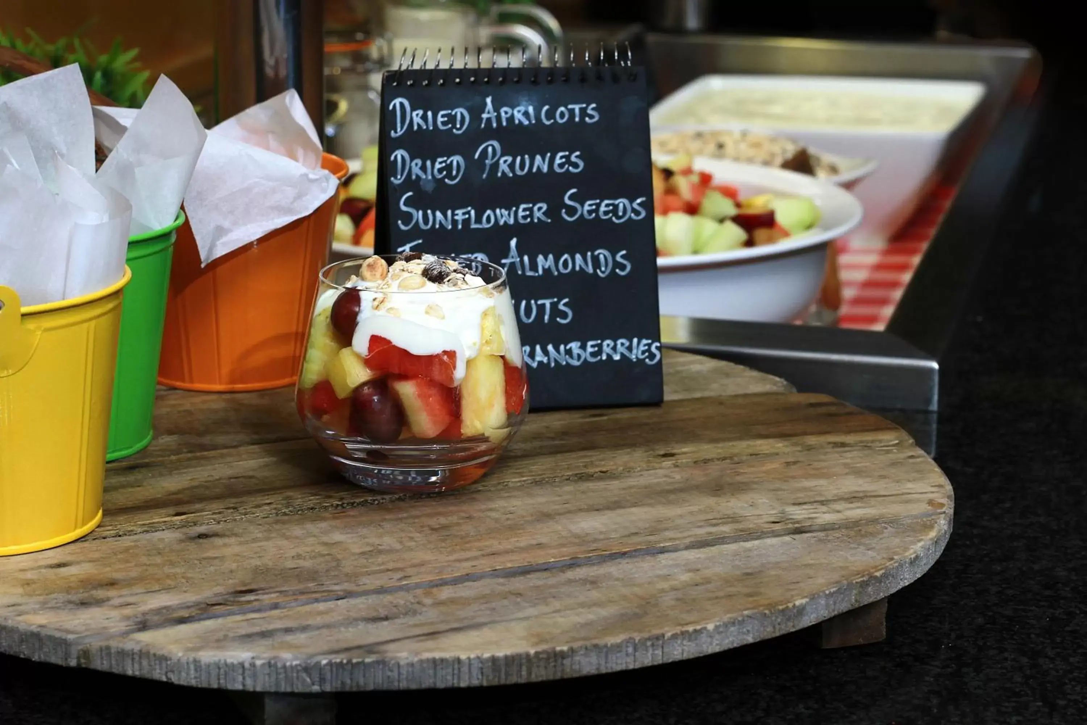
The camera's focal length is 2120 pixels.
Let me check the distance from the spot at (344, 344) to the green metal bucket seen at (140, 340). About 119 mm.
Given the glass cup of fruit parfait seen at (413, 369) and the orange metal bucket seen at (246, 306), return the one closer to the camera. The glass cup of fruit parfait, by the look of it.
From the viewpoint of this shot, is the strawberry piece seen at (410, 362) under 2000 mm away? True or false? true
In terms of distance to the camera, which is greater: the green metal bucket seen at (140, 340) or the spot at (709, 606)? I think the green metal bucket seen at (140, 340).
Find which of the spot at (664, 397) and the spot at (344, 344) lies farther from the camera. The spot at (664, 397) sits farther back.
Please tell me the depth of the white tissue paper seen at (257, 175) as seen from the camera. Close to 971 mm.
